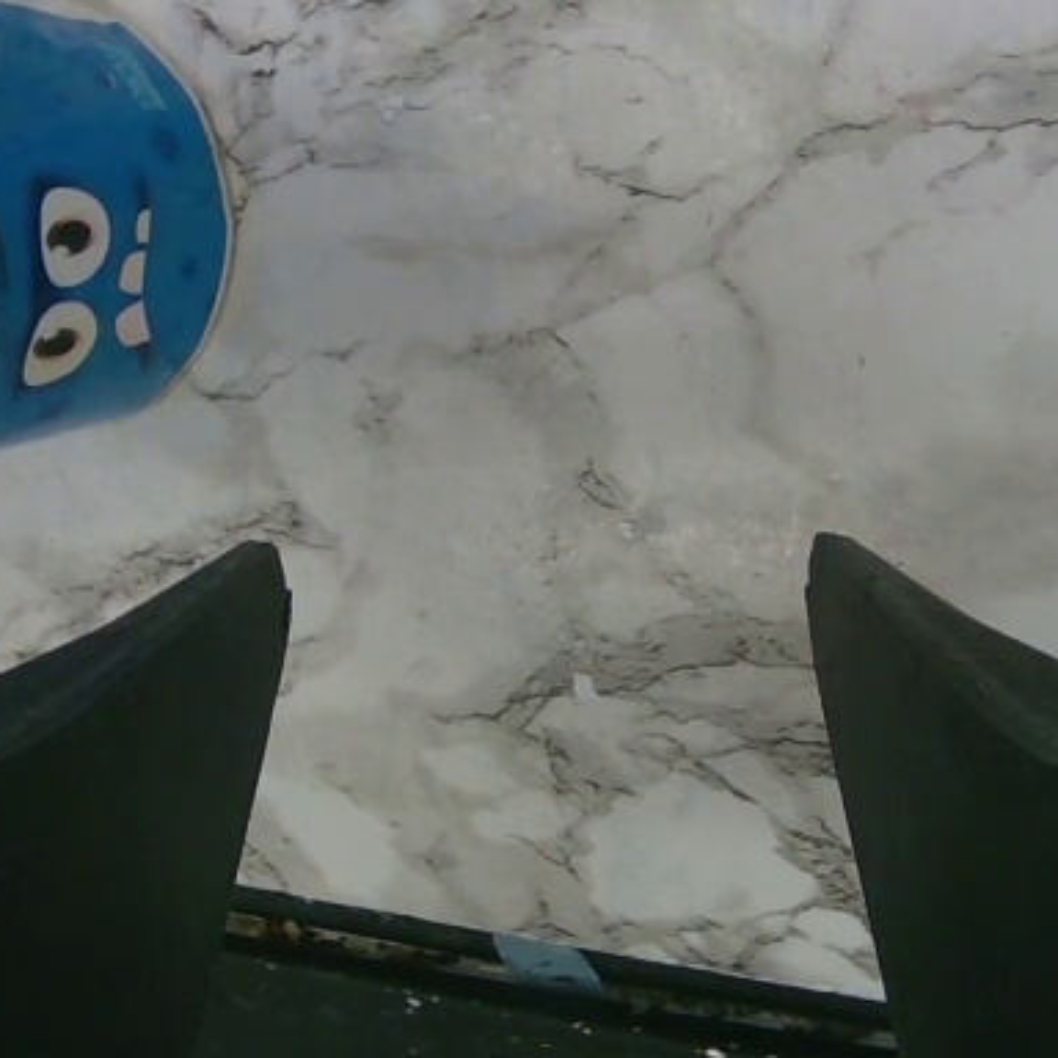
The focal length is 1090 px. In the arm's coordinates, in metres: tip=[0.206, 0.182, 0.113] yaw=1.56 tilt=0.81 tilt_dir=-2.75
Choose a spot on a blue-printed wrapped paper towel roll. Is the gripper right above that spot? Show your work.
Blue-printed wrapped paper towel roll: at (4, 227)
Where the gripper would land: (733, 453)
Gap right in the picture ≈ -0.131 m
Gap up in the picture ≈ 0.052 m
Picture right, in the arm's axes = (cos(yaw), sin(yaw)) = (cos(1.56), sin(1.56)) = (0.011, 1.000)
Picture up, in the arm's axes = (-sin(yaw), cos(yaw)) = (-1.000, 0.011)
Move = gap right × picture right + gap up × picture up = -0.131 × (0.011, 1.000) + 0.052 × (-1.000, 0.011) = (-0.053, -0.130) m
Goal = tip + move = (0.206, 0.182) + (-0.053, -0.130) = (0.153, 0.052) m
Length of the move = √((-0.053)² + (-0.130)²) = 0.140 m
Lined up (within 0.02 m)? 0.140 ≥ 0.02, so no
